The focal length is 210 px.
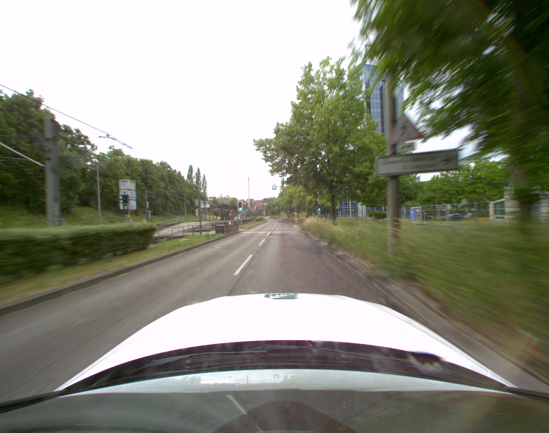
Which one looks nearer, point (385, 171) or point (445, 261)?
point (445, 261)

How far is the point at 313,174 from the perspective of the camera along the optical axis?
49.3ft

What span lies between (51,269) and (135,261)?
1987 millimetres

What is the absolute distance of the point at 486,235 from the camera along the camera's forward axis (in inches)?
108

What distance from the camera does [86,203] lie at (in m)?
44.8

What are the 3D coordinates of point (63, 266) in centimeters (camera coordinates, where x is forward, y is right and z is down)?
(693, -724, 171)

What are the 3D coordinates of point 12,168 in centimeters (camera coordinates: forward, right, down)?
(2469, -3200, -551)

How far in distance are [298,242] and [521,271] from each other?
1042 cm

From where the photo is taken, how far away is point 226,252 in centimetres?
932

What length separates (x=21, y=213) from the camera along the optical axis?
2484cm

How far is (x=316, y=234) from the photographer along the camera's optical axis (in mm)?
12320

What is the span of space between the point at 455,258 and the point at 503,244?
0.57 metres

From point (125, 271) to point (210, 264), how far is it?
236cm

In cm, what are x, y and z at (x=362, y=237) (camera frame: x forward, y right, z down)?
(748, 305, 79)

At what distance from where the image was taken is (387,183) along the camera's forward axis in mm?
11889

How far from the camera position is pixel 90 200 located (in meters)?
45.4

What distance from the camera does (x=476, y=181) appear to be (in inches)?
1290

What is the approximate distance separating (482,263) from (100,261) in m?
10.5

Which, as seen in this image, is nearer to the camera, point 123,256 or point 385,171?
point 385,171

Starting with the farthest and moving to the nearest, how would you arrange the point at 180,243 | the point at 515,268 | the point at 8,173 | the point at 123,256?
the point at 8,173 → the point at 180,243 → the point at 123,256 → the point at 515,268

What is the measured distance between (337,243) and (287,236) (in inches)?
329

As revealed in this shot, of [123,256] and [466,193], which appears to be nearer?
[123,256]

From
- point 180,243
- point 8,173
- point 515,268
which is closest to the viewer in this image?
point 515,268
